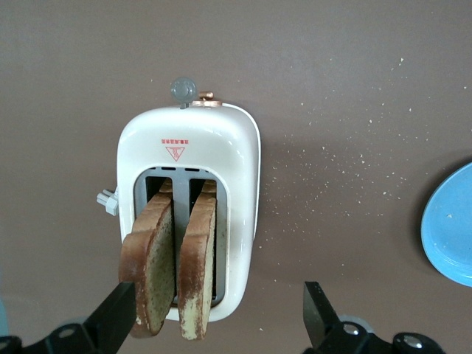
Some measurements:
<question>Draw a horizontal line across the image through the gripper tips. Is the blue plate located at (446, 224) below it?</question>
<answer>No.</answer>
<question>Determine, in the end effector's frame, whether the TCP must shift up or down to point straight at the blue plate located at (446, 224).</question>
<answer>Down.</answer>
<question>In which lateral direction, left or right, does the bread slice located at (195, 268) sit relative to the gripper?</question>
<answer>Left.</answer>
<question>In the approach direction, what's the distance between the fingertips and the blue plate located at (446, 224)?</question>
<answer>23.7 cm.</answer>
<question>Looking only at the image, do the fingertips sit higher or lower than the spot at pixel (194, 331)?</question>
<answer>Higher.</answer>
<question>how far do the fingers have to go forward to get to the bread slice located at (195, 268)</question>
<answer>3.6 cm.</answer>
